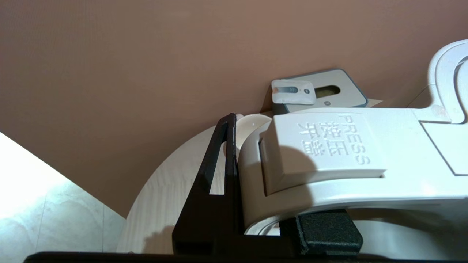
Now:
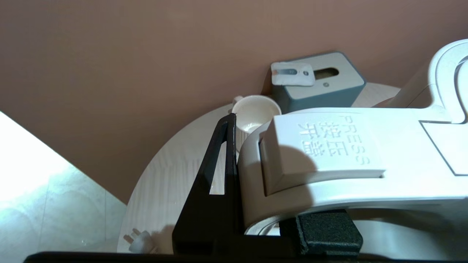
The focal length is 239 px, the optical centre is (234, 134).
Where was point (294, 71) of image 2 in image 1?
[295, 89]
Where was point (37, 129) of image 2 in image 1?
[34, 146]
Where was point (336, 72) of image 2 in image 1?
[337, 90]
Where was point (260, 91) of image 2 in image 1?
[259, 110]
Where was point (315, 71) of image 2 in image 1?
[316, 89]
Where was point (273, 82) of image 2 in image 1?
[274, 100]
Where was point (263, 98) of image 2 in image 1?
[264, 117]
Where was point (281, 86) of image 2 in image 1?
[282, 105]
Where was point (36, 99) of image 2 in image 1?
[32, 117]
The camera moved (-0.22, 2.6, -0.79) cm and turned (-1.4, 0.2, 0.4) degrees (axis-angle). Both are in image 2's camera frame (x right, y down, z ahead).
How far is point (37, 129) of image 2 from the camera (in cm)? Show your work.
Match in image 1: (34, 146)
Lens distortion: small
With the camera's turn undone = (34, 146) rotated by (1.4, -0.2, -0.4) degrees = (33, 142)
Disparity in y = 142 − 129 = 13 px
Pixels from centre = 142 − 134 = 8 px
Depth = (focal length × move down − pixels from centre × move ahead) ÷ disparity = (239 × 2.6 − 8 × (-0.79)) ÷ 13 = (621.4 − (-6.32)) ÷ 13 = 627.72 ÷ 13 = 48.3 cm
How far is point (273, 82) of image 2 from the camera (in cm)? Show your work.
Match in image 1: (274, 100)
Lens distortion: small
With the camera's turn undone = (274, 100) rotated by (1.4, -0.2, -0.4) degrees = (273, 94)
Disparity in y = 94 − 82 = 12 px
Pixels from centre = 94 − 134 = -40 px
Depth = (focal length × move down − pixels from centre × move ahead) ÷ disparity = (239 × 2.6 − (-40) × (-0.79)) ÷ 12 = (621.4 − 31.6) ÷ 12 = 589.8 ÷ 12 = 49.1 cm
